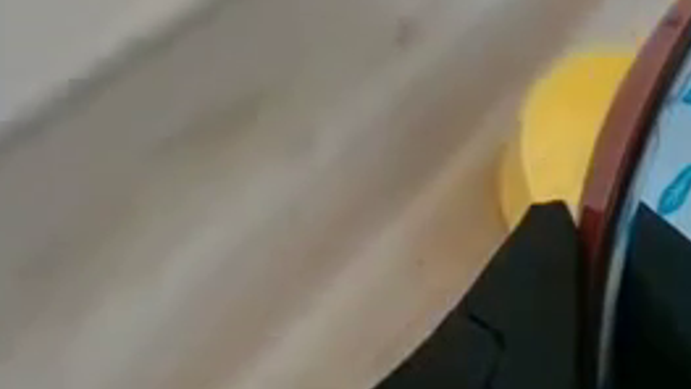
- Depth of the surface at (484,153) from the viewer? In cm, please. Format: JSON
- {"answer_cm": 39.1}
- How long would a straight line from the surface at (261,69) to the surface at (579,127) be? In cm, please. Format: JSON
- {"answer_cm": 14.5}
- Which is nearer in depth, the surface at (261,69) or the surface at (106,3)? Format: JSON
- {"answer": "surface at (106,3)"}
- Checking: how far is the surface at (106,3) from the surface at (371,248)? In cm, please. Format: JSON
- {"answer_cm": 18.5}
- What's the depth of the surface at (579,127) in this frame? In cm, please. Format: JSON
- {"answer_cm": 38.4}
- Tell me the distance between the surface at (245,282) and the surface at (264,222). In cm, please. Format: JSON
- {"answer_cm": 2.5}
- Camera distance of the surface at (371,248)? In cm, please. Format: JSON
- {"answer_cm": 35.9}
